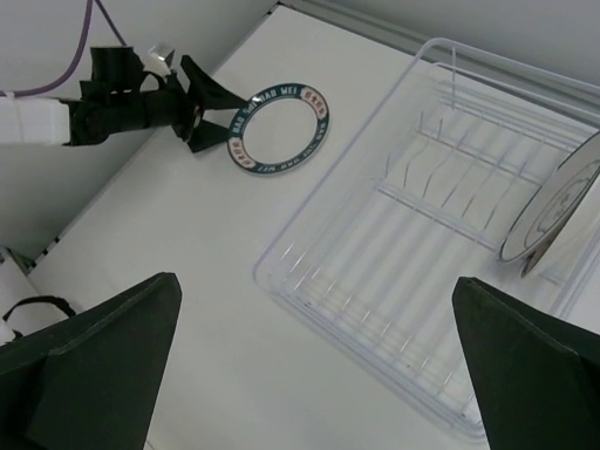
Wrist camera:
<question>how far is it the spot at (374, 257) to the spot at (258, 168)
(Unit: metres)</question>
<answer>0.247 metres</answer>
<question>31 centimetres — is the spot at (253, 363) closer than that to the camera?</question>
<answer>no</answer>
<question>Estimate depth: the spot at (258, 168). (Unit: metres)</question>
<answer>0.743 metres</answer>
